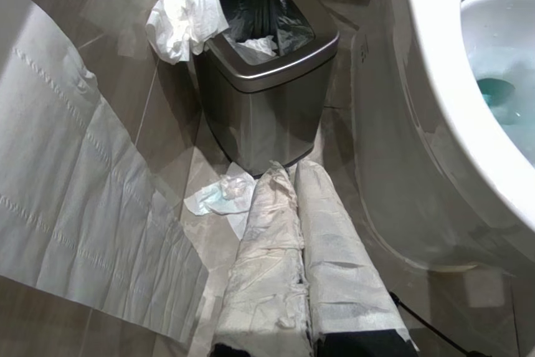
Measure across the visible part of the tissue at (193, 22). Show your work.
Physical span ~ 10.9 cm
Edges: (148, 36), (223, 13)
Span in the image = sqrt((223 - 148)**2 + (36 - 13)**2) = 78 px
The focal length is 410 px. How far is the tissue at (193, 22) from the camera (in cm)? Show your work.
Distance from the camera = focal length * physical span / span in the image = 410 * 10.9 / 78 = 57.3 cm
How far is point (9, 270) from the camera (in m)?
0.160
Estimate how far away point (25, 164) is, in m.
0.165
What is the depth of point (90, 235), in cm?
22.7
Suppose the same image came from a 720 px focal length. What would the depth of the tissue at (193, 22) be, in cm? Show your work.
Distance from the camera = focal length * physical span / span in the image = 720 * 10.9 / 78 = 100.6 cm
